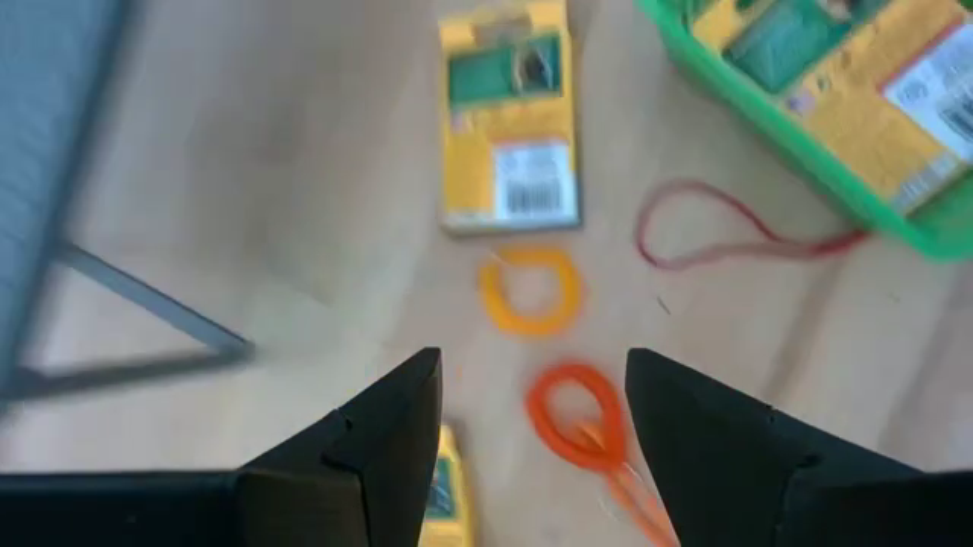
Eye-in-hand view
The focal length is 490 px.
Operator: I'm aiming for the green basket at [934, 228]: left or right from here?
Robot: Should be right.
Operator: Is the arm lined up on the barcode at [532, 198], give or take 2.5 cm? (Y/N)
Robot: Y
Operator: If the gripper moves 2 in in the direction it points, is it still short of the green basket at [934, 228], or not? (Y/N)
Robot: Y
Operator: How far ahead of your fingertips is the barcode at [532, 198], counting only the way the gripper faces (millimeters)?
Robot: Estimated 151 mm.
